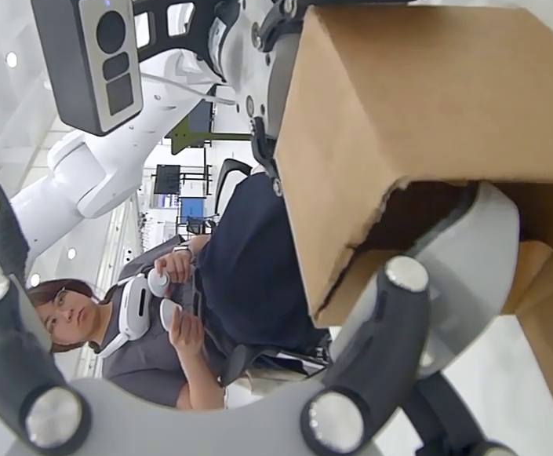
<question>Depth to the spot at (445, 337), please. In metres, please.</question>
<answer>0.084 meters</answer>
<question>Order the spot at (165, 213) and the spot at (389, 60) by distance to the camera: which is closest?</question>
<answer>the spot at (389, 60)</answer>
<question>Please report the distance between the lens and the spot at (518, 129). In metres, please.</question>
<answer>0.093 meters</answer>
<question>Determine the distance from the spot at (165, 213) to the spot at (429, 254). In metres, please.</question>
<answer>5.876 meters</answer>
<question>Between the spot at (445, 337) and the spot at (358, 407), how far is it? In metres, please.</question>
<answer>0.028 meters</answer>
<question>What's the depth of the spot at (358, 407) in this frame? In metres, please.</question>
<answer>0.067 meters</answer>
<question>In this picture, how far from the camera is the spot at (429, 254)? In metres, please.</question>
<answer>0.086 meters</answer>
